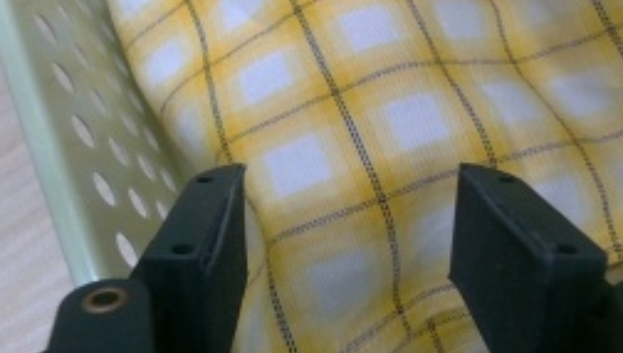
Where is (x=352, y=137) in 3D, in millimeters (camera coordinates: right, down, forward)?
(10, -9, 128)

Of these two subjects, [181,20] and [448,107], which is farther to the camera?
[181,20]

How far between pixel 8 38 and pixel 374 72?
0.08 metres

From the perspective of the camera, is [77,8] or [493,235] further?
[77,8]

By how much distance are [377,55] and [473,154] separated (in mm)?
35

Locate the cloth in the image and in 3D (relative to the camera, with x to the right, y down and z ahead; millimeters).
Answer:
(379, 80), at (17, -24, 134)

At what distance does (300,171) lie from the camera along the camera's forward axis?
125mm

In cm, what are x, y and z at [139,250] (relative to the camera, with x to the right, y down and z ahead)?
(-3.8, 1.6, 11.9)

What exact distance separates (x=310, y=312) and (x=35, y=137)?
0.07 meters

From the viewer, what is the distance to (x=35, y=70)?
11.4 cm

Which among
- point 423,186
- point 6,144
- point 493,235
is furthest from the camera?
point 6,144

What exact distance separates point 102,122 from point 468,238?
9.5cm

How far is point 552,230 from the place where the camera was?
76 mm

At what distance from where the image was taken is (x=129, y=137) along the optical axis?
5.95 inches

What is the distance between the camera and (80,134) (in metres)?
0.12

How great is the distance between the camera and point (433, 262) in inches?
5.24

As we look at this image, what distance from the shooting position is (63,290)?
18.3 centimetres

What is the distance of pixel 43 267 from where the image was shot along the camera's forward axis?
185 mm
